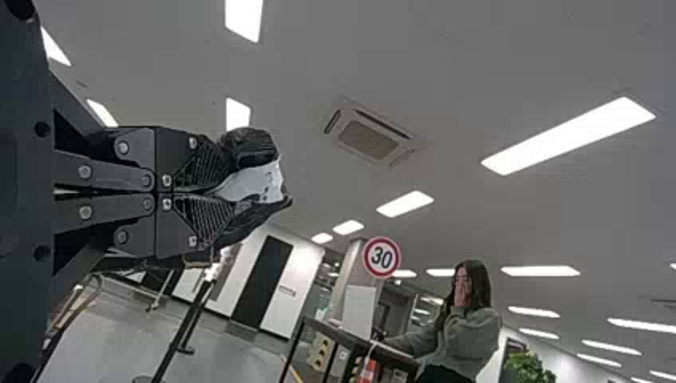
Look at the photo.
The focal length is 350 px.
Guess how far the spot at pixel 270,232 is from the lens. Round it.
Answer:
764 cm
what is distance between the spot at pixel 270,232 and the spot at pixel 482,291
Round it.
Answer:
622 cm
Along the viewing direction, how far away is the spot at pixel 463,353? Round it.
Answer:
172 cm
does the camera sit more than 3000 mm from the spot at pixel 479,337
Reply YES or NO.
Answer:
NO
